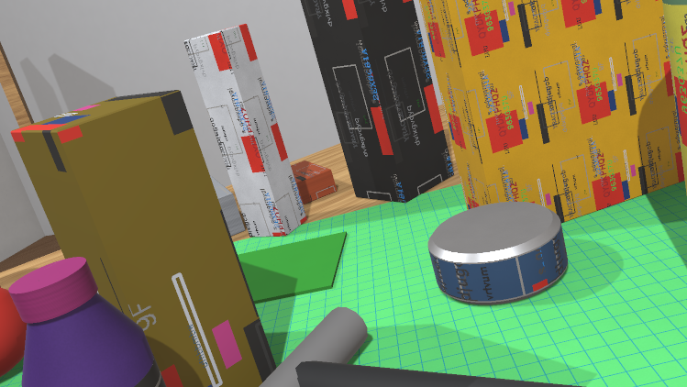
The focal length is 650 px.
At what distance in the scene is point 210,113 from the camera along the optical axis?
59.6 cm

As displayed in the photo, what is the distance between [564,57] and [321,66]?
0.248 meters

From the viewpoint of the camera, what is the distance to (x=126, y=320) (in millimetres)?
277

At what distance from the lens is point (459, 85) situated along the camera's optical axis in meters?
0.445

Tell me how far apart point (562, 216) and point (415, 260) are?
111 mm

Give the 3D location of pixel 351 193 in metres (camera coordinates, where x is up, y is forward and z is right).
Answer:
(0.001, 0.682, 0.009)

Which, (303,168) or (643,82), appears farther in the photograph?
(303,168)

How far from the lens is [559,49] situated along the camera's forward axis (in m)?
0.440

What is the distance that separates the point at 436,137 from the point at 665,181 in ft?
0.697

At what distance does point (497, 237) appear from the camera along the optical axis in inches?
15.67

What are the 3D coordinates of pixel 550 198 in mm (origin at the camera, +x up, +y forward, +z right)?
(-4, 468, 149)

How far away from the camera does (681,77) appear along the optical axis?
0.303 metres

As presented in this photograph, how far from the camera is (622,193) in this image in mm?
477

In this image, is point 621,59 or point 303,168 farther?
point 303,168

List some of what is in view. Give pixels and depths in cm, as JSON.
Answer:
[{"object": "box", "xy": [379, 83], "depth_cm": 57.5}, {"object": "bottle", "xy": [83, 347], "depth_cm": 25.7}, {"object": "tile", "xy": [293, 268], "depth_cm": 52.7}]

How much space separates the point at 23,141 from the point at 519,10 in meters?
0.312

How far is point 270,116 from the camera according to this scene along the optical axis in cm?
60.0
